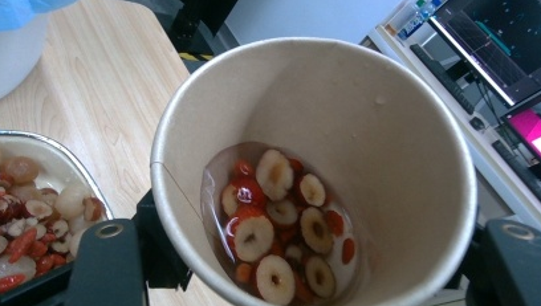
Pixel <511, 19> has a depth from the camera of 50in.
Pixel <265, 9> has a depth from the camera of 65in.
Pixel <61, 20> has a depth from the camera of 17in.
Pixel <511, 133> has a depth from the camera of 53in.
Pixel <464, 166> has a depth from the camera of 3in.
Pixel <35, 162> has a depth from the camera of 8in.
